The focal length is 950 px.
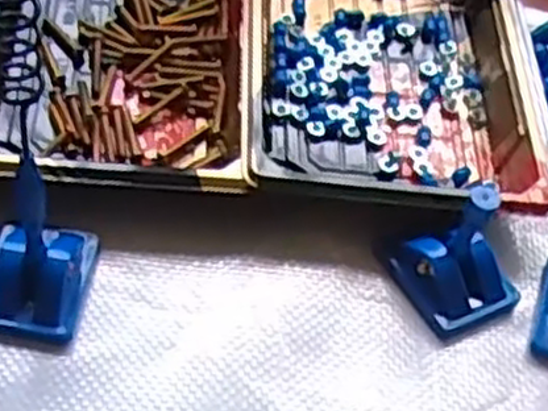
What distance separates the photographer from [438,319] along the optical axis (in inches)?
12.98

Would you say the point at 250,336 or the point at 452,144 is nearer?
the point at 250,336

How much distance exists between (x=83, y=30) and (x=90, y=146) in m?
0.064

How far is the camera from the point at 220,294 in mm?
326

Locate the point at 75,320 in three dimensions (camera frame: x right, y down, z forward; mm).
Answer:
(-66, 38, 311)

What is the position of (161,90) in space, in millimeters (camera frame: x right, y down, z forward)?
(-46, -46, 387)

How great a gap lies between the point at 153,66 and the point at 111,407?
0.156 m

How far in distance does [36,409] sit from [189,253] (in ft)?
0.261

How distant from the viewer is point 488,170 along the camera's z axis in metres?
0.382

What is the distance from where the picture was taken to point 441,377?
31.7 centimetres

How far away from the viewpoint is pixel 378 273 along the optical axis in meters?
0.342

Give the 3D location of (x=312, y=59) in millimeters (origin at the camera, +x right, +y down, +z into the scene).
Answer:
(16, -60, 401)

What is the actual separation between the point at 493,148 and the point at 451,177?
29 millimetres

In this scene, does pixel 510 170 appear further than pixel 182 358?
Yes

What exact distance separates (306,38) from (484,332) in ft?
0.487

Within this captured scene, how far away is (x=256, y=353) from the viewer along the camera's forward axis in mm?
312

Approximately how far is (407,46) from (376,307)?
5.44 inches

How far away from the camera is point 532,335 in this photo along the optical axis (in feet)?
1.092

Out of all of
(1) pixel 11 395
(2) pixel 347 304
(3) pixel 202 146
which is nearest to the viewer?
(1) pixel 11 395

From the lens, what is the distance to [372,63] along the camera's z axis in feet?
1.337

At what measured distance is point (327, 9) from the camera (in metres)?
0.425

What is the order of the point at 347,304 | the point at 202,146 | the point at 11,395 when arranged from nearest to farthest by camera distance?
the point at 11,395
the point at 347,304
the point at 202,146

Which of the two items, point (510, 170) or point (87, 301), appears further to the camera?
point (510, 170)
